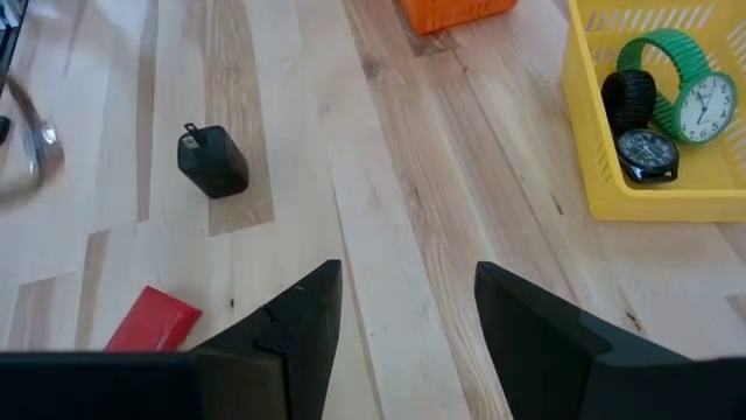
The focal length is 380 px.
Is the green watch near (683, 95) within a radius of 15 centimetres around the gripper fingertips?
no
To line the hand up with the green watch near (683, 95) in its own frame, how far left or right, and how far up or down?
17.5 centimetres right, 4.3 centimetres up
